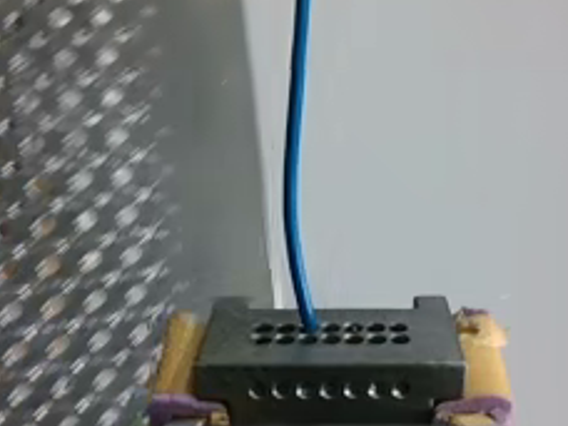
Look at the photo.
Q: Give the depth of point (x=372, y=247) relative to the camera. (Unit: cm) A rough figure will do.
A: 42 cm or so.
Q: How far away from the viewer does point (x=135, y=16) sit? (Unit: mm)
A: Close to 389 mm.
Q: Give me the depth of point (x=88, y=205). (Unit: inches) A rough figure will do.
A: Somewhere near 15 in.
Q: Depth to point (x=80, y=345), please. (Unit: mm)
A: That's 384 mm.
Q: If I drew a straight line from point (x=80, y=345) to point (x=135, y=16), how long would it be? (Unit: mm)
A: Close to 169 mm.
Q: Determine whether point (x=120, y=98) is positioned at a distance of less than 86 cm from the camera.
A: Yes.
